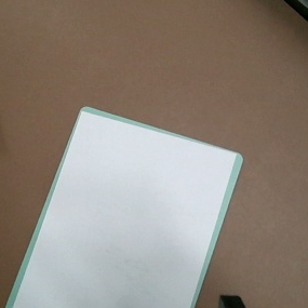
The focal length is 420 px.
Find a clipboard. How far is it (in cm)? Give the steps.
Position in the image: (124, 254)
Edges: (38, 222), (203, 282)
Size in pixels = √((203 - 38)² + (282 - 222)²) = 176 px
Real size ≈ 22.2 cm
Distance = focal length × real size / size in pixels = 420 × 22.2 / 176 = 53.0 cm
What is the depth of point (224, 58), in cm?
53.8
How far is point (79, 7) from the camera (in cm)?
59.9
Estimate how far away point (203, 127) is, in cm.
52.6
